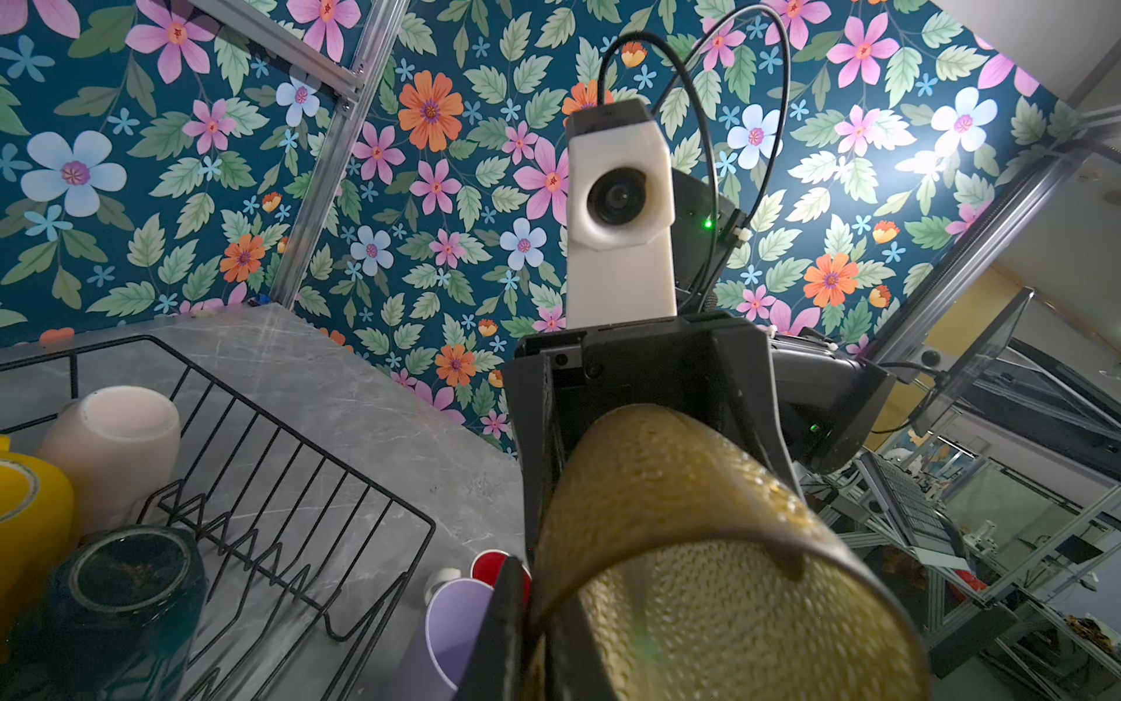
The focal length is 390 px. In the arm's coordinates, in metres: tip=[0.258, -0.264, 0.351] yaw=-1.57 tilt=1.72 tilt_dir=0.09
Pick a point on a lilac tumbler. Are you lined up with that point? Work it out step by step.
Lilac tumbler: pixel (461, 621)
Where the gripper would land, going straight down: (534, 581)
Offset right in the image ≈ 0.059 m (measured in the arm's xy plane; from this camera angle, the point appears left of the landing spot)
Offset up in the image ≈ 0.198 m (measured in the arm's xy plane; from this camera angle, the point appears below the landing spot)
Image right, in the arm's axes = (cos(yaw), sin(yaw)) = (cos(-1.57), sin(-1.57)) = (0.001, -1.000)
Image up, in the arm's axes = (-sin(yaw), cos(yaw)) = (1.000, 0.001)
Move = offset right × image right + offset up × image up = 0.059 × (0.001, -1.000) + 0.198 × (1.000, 0.001) = (0.198, -0.059) m
Target = tip + move = (0.258, -0.264) + (0.198, -0.059) = (0.456, -0.323) m
Distance to move = √(0.198² + (-0.059)²) = 0.207 m
Lined up (within 0.02 m)? 0.207 ≥ 0.02, so no
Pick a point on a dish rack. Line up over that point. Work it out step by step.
Dish rack: pixel (309, 629)
Where the gripper would land, going straight down: (534, 581)
Offset right in the image ≈ -0.058 m
Offset up in the image ≈ 0.204 m (measured in the arm's xy plane; from this camera angle, the point appears below the landing spot)
Image right, in the arm's axes = (cos(yaw), sin(yaw)) = (cos(-1.57), sin(-1.57)) = (0.001, -1.000)
Image up, in the arm's axes = (-sin(yaw), cos(yaw)) = (1.000, 0.001)
Move = offset right × image right + offset up × image up = -0.058 × (0.001, -1.000) + 0.204 × (1.000, 0.001) = (0.204, 0.058) m
Target = tip + move = (0.258, -0.264) + (0.204, 0.058) = (0.462, -0.206) m
Distance to move = √(0.204² + 0.058²) = 0.212 m
Lined up before the move (within 0.02 m)? 0.212 ≥ 0.02, so no
